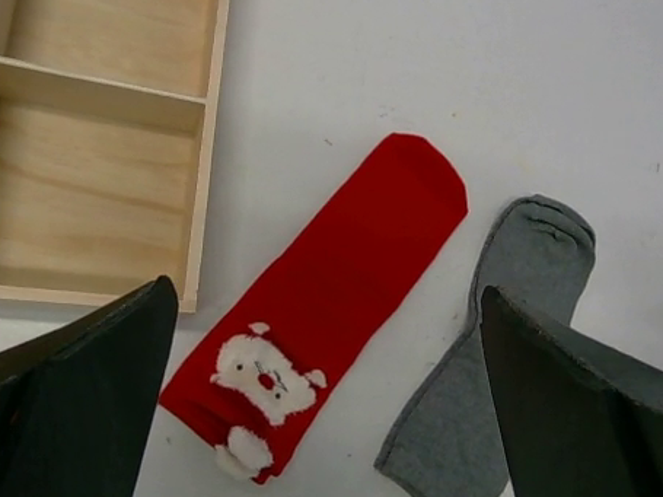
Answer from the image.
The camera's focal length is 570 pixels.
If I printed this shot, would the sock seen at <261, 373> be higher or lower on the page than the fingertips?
lower
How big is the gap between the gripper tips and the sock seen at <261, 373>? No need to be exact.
approx. 0.19m
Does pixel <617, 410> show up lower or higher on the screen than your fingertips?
lower
